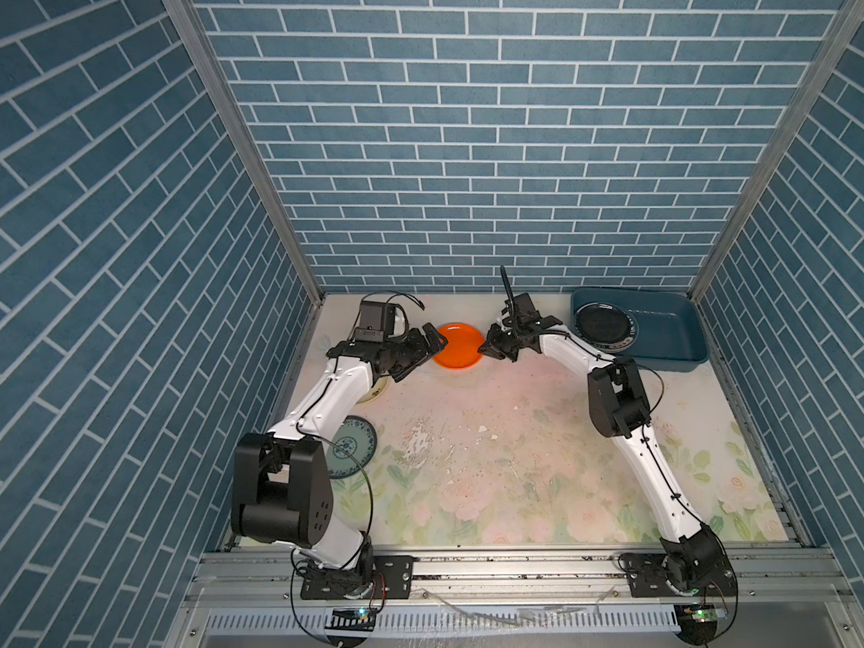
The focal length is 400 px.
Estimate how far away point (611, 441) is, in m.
0.73
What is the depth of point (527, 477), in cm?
88.2
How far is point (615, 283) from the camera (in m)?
1.26
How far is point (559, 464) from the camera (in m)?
0.90
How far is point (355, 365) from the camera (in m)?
0.60
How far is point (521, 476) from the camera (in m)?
0.88
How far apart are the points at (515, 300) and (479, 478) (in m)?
0.41
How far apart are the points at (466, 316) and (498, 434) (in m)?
0.38
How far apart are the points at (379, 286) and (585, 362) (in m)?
0.77
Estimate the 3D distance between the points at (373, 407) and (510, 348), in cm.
37.4
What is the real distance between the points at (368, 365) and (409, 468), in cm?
37.8
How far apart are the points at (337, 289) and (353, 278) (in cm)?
7.7
